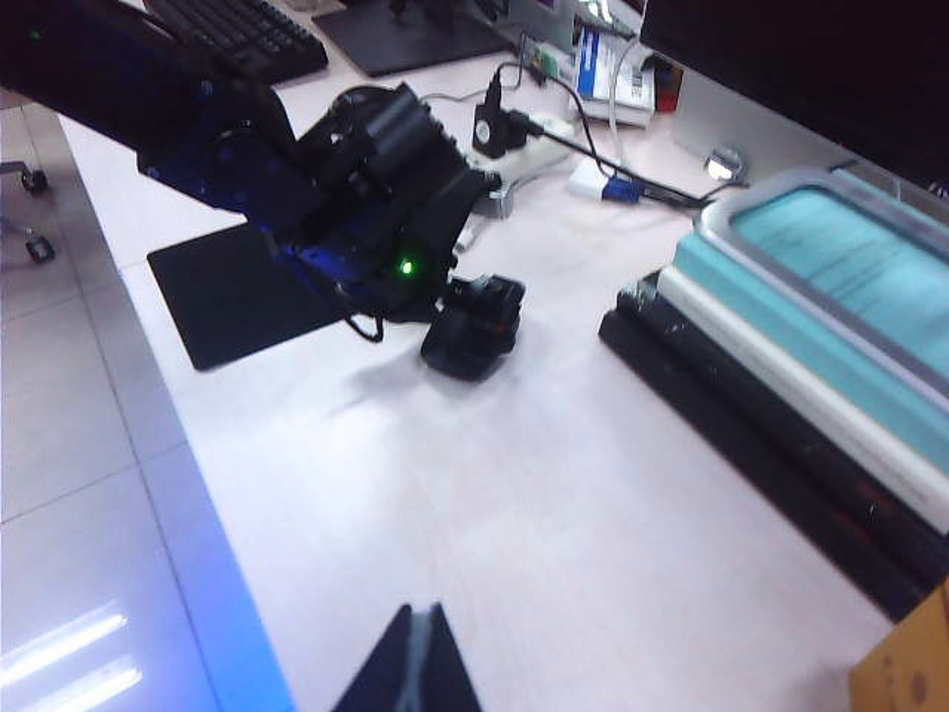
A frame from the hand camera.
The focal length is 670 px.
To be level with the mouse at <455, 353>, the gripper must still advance 36.8 cm.
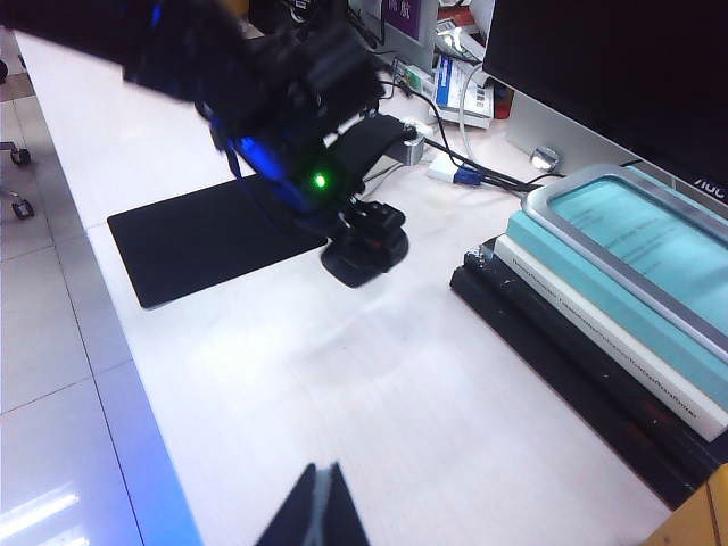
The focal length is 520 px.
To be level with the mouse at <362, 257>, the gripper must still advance 32.0 cm.
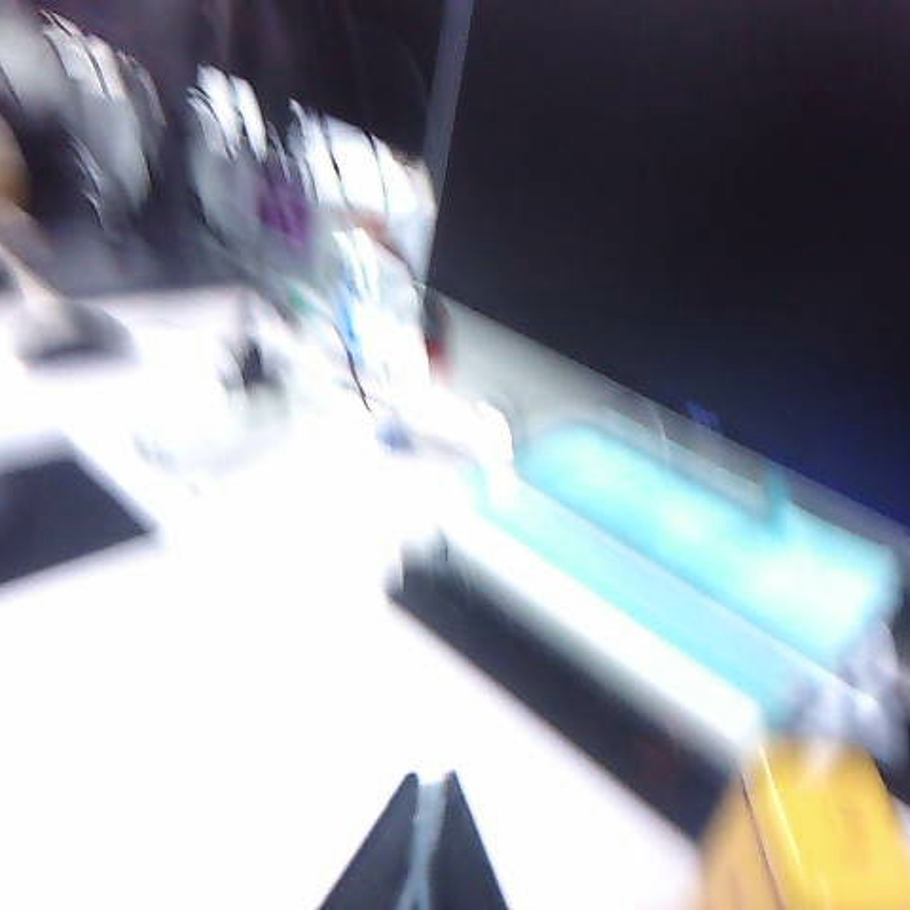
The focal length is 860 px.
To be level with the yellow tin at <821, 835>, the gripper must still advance 15.7 cm.
